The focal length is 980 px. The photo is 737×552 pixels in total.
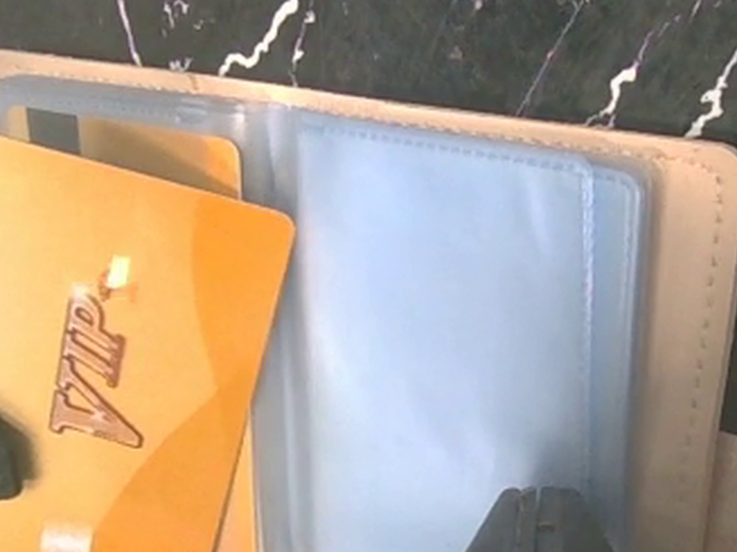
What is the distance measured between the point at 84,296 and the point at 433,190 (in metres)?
0.06

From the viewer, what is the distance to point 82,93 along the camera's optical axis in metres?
0.19

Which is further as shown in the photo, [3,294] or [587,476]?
[3,294]

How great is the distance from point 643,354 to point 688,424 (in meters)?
0.01

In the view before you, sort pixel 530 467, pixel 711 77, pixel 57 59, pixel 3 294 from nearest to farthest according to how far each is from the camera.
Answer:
1. pixel 711 77
2. pixel 530 467
3. pixel 3 294
4. pixel 57 59

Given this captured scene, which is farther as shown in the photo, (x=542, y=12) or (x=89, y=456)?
(x=89, y=456)

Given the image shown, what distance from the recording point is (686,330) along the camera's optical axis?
0.425 ft

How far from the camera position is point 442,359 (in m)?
0.15

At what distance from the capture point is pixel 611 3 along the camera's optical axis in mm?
132

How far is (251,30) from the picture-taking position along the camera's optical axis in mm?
175

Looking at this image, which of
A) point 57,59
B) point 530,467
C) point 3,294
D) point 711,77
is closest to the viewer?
point 711,77

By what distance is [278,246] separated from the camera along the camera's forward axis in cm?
16.8

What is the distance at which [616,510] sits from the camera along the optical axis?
140 millimetres

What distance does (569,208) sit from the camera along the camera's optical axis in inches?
5.34

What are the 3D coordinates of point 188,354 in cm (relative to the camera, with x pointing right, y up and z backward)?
(-3.0, -1.4, -17.5)

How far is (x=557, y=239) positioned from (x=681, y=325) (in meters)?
0.02

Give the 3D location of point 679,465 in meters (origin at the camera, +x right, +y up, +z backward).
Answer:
(0.045, -0.027, -0.134)

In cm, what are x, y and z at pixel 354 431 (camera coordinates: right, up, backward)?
(-0.2, -2.7, -17.1)

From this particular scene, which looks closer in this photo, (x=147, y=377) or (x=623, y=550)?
(x=623, y=550)

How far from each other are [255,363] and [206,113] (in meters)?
0.04

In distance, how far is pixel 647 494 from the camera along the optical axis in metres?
0.14

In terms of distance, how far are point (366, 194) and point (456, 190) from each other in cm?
1.7

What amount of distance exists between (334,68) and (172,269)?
0.04 metres
